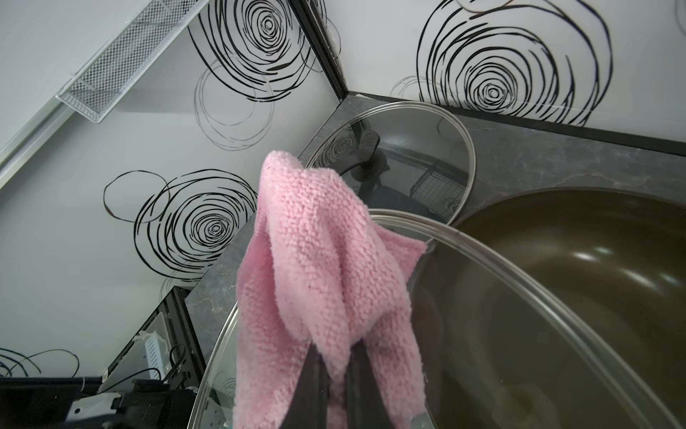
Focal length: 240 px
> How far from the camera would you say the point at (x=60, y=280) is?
50.5 cm
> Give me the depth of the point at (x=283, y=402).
9.0 cm
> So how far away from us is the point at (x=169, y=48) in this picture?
48.0 cm
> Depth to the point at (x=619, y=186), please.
31.9 cm
